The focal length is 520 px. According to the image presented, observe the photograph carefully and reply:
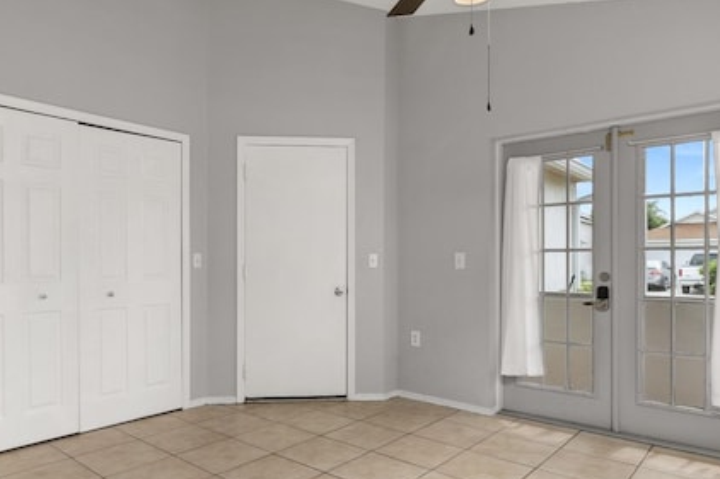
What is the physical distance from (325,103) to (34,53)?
199cm

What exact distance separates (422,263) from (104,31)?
2799 millimetres

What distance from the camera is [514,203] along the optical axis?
3856 mm

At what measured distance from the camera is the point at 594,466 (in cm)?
288

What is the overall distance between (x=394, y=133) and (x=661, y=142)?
6.22 feet

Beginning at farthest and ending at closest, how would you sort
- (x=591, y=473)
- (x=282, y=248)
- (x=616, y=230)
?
(x=282, y=248) → (x=616, y=230) → (x=591, y=473)

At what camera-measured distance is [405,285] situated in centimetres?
434

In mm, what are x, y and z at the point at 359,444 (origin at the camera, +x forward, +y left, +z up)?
(3148, 8, -1268)

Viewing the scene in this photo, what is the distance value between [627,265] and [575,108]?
1079 millimetres

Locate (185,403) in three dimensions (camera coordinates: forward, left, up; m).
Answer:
(3.82, 1.33, -1.24)

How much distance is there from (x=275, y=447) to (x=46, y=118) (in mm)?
2444

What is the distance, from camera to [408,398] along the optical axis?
167 inches

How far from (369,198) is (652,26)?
2134 millimetres

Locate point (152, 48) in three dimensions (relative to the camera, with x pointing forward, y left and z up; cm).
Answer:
(375, 148, 134)

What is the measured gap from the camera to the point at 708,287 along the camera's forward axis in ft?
10.5

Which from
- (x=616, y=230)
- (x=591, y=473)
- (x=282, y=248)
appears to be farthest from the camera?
(x=282, y=248)

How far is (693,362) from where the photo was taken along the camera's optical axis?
3.21 meters

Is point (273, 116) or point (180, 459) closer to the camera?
point (180, 459)

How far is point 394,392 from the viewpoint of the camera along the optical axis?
169 inches

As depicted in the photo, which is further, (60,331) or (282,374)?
(282,374)

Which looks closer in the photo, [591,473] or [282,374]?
[591,473]

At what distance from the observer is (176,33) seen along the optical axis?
3.90 meters

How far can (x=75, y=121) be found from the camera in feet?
10.9
